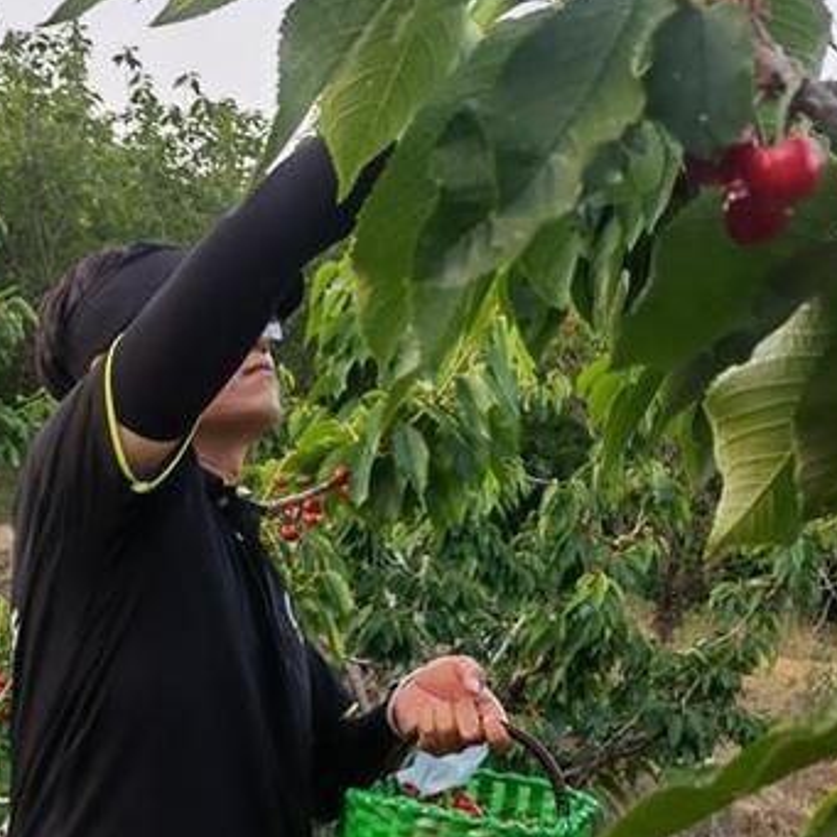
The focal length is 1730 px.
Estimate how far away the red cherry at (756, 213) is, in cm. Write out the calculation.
Endpoints: (724, 216), (789, 216)
Actual size ≈ 2.6 cm
Size in pixels = 789 − 724 = 65 px
Depth = focal length × actual size ÷ size in pixels = 1730 × 2.6 ÷ 65 = 69.2 cm
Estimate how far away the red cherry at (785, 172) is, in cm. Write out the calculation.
Endpoints: (737, 172), (822, 171)
Actual size ≈ 3.3 cm
Size in pixels = √((822 − 737)² + (172 − 171)²) = 85 px
Depth = focal length × actual size ÷ size in pixels = 1730 × 3.3 ÷ 85 = 67.2 cm
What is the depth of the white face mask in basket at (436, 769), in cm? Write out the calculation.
Endpoints: (396, 773), (483, 764)
Actual size ≈ 10.6 cm
Size in pixels = √((483 − 396)² + (773 − 764)²) = 87 px
Depth = focal length × actual size ÷ size in pixels = 1730 × 10.6 ÷ 87 = 210.8 cm
